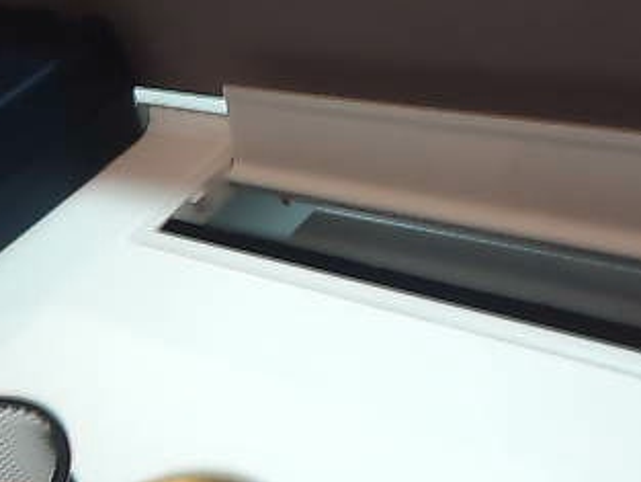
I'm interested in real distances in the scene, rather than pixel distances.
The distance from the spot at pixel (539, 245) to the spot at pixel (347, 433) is 16.9 centimetres.
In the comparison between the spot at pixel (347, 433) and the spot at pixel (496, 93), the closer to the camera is the spot at pixel (347, 433).
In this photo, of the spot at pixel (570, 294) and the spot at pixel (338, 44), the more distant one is the spot at pixel (338, 44).
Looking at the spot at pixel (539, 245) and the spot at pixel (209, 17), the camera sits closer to the spot at pixel (539, 245).
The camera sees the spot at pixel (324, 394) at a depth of 46.6 centimetres.
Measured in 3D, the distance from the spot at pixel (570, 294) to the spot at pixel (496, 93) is 13.9 centimetres.
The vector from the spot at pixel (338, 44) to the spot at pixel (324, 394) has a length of 24.9 centimetres.
